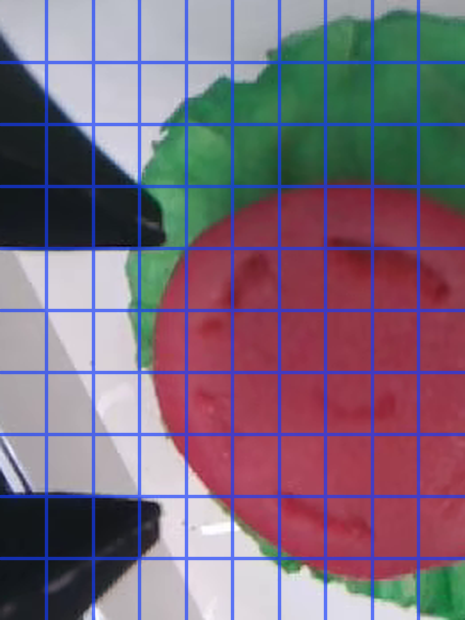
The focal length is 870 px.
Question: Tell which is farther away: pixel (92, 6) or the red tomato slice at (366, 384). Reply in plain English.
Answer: Between pixel (92, 6) and the red tomato slice at (366, 384), the one lying at greater depth is pixel (92, 6).

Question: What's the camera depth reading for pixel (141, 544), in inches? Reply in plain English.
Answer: Looking through the camera, pixel (141, 544) is about 4.3 in away.

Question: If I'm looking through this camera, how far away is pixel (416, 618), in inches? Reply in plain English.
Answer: The estimated depth of pixel (416, 618) from the camera is 8.3 in.

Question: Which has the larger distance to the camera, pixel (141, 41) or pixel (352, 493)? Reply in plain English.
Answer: Checking pixel (141, 41) against pixel (352, 493), the farther from the camera turns out to be pixel (141, 41).

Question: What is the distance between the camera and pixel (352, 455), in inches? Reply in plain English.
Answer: The camera sees pixel (352, 455) at a depth of 6.3 in.

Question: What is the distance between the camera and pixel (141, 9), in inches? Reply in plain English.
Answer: The range from the camera to pixel (141, 9) is 7.3 in.

